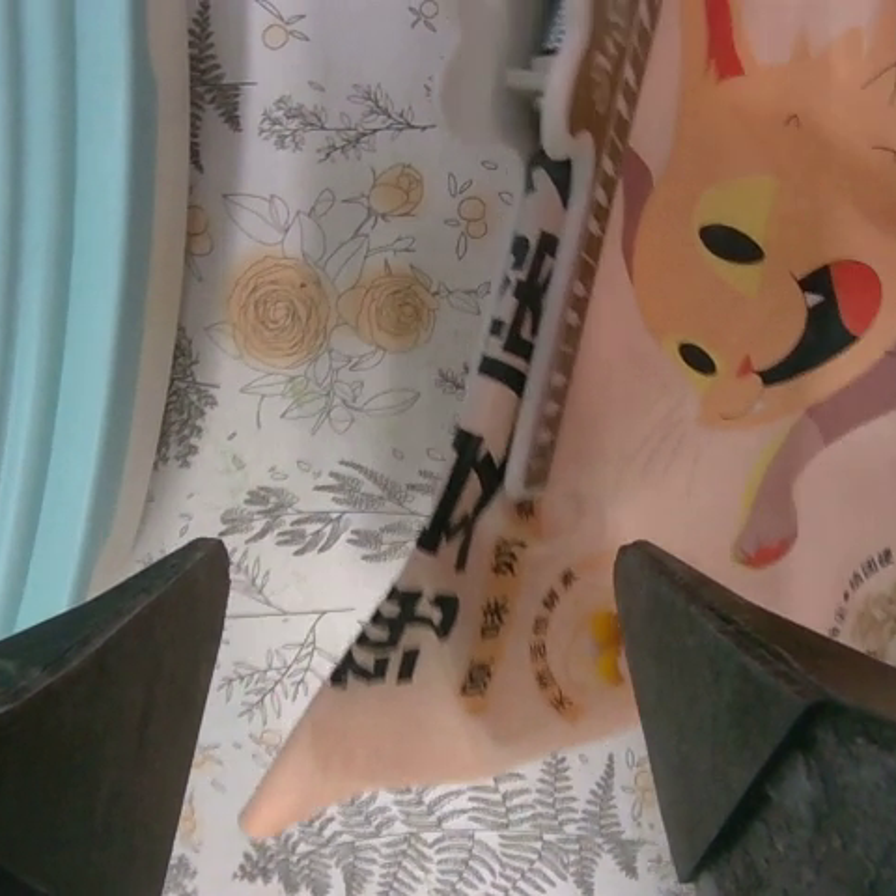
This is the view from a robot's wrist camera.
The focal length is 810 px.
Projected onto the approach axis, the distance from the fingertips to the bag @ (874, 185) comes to 7.1 cm.
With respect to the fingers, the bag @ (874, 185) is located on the right.
